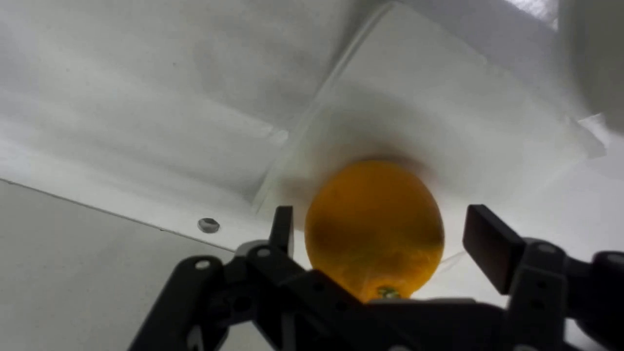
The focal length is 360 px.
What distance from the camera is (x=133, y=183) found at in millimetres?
193

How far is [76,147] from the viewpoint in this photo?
18.0 cm

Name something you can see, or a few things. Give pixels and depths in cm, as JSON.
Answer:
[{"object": "napkin", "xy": [438, 107], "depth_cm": 16.1}, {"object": "orange", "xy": [373, 224], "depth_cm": 14.2}]

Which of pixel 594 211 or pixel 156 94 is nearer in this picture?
pixel 156 94

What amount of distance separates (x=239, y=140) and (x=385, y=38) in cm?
8.1

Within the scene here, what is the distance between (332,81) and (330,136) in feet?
0.090

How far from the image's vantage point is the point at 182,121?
16.9cm

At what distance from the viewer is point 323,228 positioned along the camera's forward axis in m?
0.153

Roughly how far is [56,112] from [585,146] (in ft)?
0.823

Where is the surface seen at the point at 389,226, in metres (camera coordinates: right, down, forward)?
(0.030, 0.019, 0.141)

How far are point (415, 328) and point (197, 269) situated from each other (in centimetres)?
6.3

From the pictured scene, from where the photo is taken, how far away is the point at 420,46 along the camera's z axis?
0.477 ft

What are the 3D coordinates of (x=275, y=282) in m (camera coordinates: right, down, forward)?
(-0.011, 0.029, 0.099)

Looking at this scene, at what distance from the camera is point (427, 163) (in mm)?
179

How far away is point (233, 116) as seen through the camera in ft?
0.549

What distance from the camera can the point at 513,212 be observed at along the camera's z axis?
0.196 m

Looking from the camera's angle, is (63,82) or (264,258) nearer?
(264,258)
